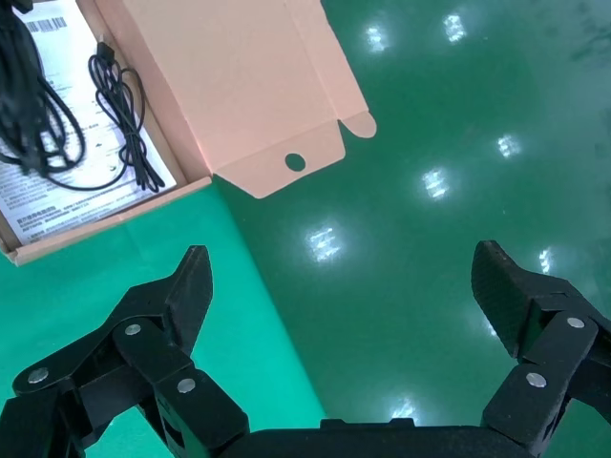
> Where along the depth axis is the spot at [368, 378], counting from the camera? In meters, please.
0.550
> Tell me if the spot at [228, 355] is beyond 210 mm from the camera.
yes
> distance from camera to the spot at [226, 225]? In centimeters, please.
47.0
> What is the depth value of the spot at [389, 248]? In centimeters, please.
61.9
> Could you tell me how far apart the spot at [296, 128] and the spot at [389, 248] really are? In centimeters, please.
24.5
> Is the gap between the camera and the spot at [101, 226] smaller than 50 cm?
yes
